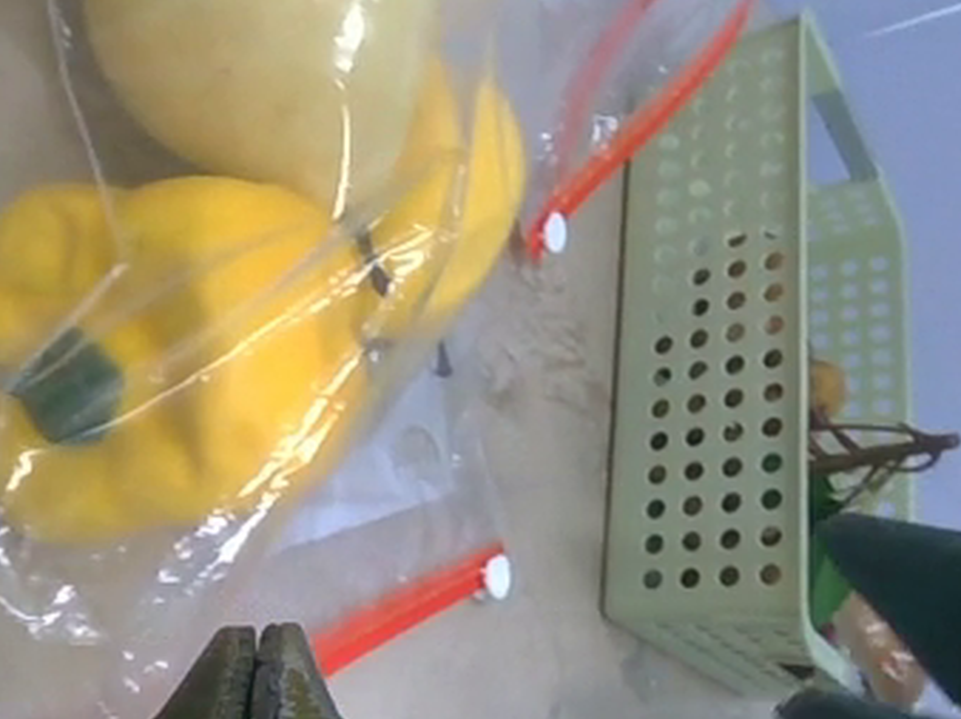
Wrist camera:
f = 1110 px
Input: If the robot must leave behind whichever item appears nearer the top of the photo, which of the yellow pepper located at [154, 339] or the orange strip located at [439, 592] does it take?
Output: the orange strip
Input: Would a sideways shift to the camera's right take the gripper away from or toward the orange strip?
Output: toward
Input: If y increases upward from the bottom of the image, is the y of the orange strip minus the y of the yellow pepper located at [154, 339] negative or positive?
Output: negative
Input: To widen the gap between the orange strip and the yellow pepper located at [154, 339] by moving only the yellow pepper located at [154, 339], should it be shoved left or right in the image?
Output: left
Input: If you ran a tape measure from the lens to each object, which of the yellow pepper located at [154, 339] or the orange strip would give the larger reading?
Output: the orange strip
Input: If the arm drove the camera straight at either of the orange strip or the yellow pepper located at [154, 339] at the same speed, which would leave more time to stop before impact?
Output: the orange strip
